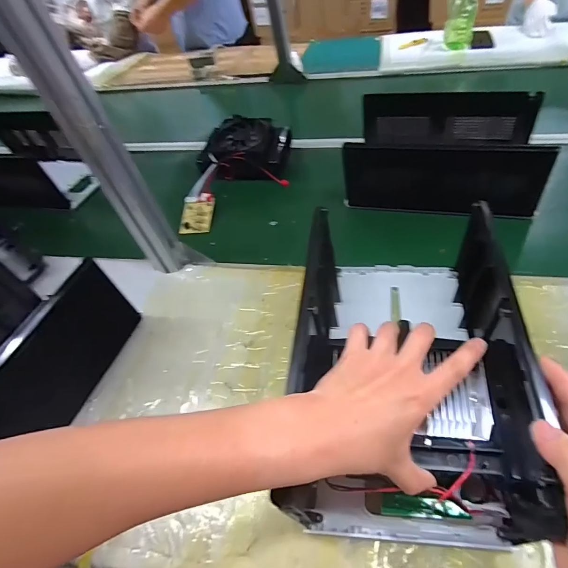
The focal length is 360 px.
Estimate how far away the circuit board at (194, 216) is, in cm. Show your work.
Opposite edges: (202, 193), (202, 233)
Real size ≈ 8.2 cm
Size in the image = 233 - 193 = 40 px
Depth = focal length × real size / size in the image = 360 × 8.2 / 40 = 73.8 cm
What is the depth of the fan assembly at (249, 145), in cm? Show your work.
Opposite edges: (198, 156), (289, 156)
Real size ≈ 20.6 cm
Size in the image = 289 - 198 = 91 px
Depth = focal length × real size / size in the image = 360 × 20.6 / 91 = 81.5 cm
